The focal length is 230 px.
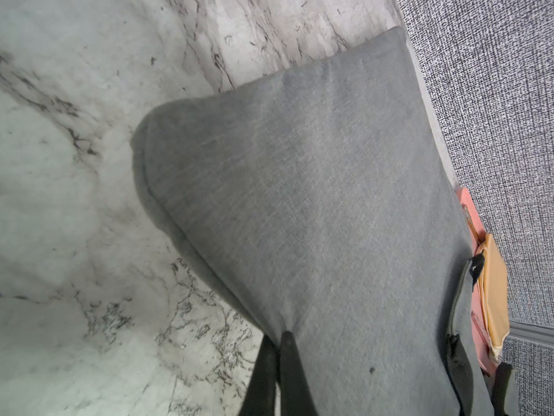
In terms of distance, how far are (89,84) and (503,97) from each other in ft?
1.944

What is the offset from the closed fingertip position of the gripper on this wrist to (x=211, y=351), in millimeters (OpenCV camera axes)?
(-37, 32, 47)

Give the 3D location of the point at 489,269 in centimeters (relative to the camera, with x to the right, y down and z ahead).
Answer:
(46.6, 12.7, 52.9)

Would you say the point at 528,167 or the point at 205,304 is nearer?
the point at 205,304

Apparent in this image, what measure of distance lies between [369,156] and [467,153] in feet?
1.436

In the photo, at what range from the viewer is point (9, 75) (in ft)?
0.309

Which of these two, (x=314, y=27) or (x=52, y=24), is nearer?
(x=52, y=24)

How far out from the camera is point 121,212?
116 mm

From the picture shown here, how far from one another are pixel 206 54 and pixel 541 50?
51.1 cm

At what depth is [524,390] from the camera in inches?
26.13

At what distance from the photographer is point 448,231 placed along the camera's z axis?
14.15 inches

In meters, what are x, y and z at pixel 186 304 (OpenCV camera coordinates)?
(-0.053, 0.053, 0.134)

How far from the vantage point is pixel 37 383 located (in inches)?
3.66

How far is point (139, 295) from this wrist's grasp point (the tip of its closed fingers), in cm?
7.4

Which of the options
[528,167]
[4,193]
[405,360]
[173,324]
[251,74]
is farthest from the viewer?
[528,167]

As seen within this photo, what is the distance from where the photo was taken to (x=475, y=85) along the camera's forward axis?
43.1cm

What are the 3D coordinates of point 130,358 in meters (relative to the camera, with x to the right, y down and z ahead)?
(-0.075, 0.072, 0.114)

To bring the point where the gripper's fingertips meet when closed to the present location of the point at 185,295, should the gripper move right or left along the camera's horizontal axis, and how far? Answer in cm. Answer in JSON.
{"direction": "left", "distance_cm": 5.1}

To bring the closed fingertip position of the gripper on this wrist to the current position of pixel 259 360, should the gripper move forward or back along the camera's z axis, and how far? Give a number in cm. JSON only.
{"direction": "back", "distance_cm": 1.9}

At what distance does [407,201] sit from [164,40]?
24.8 cm

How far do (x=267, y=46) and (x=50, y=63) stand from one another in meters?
0.141

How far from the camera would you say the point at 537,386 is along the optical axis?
656 millimetres

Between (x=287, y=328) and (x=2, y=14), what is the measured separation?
0.202 m

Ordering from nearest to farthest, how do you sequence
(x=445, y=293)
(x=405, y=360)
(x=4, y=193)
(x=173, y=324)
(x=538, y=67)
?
(x=4, y=193) → (x=173, y=324) → (x=405, y=360) → (x=445, y=293) → (x=538, y=67)

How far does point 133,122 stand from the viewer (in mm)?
122

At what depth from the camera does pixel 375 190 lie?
0.202 metres

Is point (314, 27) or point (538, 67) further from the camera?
point (538, 67)
